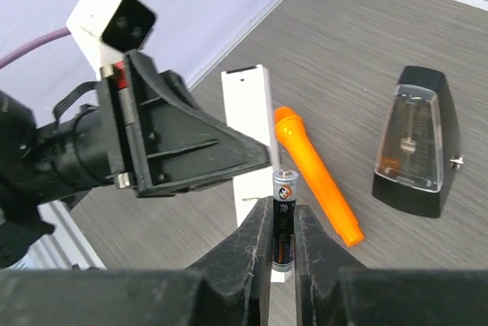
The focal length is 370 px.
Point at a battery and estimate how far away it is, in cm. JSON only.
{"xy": [284, 175], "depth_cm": 14.1}
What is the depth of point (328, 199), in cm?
49.1
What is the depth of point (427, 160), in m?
0.393
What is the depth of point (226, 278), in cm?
7.5
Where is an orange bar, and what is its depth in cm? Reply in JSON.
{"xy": [292, 137], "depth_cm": 54.0}
